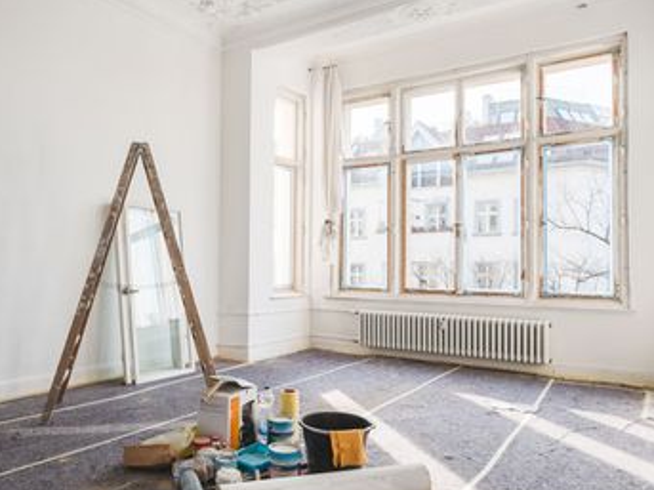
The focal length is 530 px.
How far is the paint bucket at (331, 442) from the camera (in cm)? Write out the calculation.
Edge pixels: (300, 426), (373, 426)
Actual size ≈ 30.9 cm
Size in the image = 373 − 300 = 73 px
Distance from the camera = focal length × actual size ÷ size in the image = 530 × 30.9 ÷ 73 = 224.3 cm
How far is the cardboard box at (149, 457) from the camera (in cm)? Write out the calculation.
Edge pixels: (122, 455), (175, 455)
Actual size ≈ 24.9 cm
Size in the image = 175 − 122 = 53 px
Distance from the camera = focal length × actual size ÷ size in the image = 530 × 24.9 ÷ 53 = 249.0 cm
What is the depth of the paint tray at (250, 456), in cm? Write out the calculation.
Edge pixels: (235, 458), (269, 458)
Actual size ≈ 15.0 cm
Size in the image = 269 − 235 = 34 px
Distance from the camera = focal length × actual size ÷ size in the image = 530 × 15.0 ÷ 34 = 233.8 cm
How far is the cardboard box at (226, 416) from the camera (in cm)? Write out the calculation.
Edge pixels: (228, 375), (229, 448)
Actual size ≈ 35.6 cm
Size in the image = √((229 − 228)² + (448 − 375)²) = 73 px
Distance from the camera = focal length × actual size ÷ size in the image = 530 × 35.6 ÷ 73 = 258.5 cm
